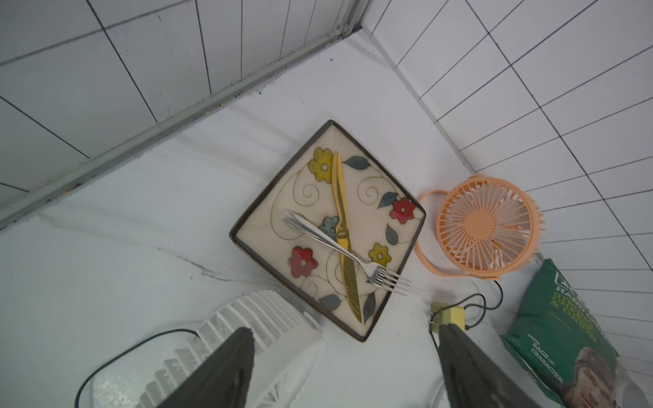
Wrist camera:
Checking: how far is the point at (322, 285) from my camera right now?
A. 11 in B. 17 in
A.

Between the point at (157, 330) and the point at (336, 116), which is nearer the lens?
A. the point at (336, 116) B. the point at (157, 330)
B.

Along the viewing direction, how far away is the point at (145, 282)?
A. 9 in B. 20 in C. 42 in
A.

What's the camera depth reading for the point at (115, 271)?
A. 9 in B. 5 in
A.

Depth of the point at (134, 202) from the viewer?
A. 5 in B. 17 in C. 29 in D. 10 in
D.

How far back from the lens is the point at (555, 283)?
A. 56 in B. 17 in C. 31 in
B.

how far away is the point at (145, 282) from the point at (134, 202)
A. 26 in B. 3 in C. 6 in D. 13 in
B.

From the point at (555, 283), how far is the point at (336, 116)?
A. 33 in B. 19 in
B.

